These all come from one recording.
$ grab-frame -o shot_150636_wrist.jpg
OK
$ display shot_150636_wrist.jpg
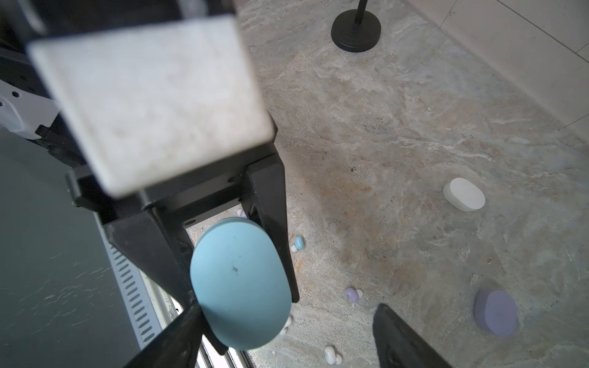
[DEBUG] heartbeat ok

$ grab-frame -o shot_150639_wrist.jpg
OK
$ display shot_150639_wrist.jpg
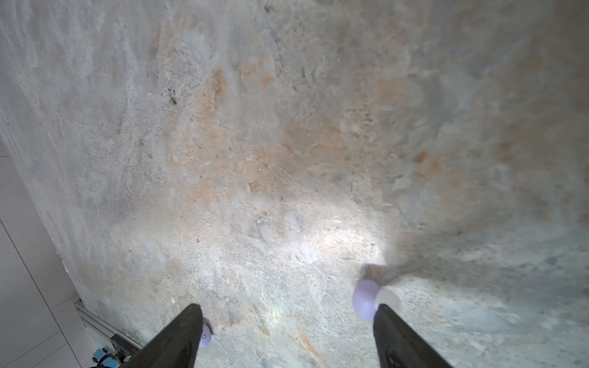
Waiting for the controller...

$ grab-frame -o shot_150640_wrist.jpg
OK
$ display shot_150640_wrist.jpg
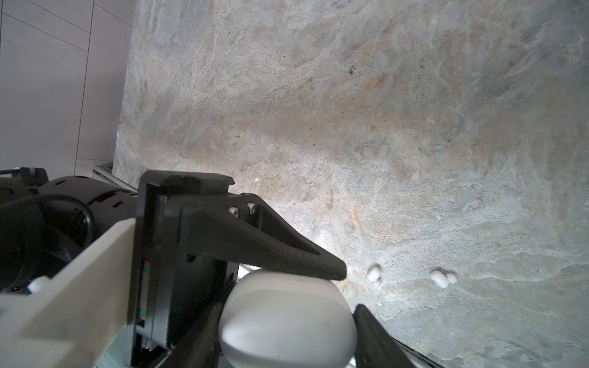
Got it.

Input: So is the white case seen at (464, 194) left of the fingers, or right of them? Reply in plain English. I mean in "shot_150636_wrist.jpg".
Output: Confirmed: right.
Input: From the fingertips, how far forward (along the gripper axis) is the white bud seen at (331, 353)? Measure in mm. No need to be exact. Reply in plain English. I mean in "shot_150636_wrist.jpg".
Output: 115 mm along the approach axis.
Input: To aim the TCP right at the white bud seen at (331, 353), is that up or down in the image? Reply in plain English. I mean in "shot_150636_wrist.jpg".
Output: Down, in its own frame.
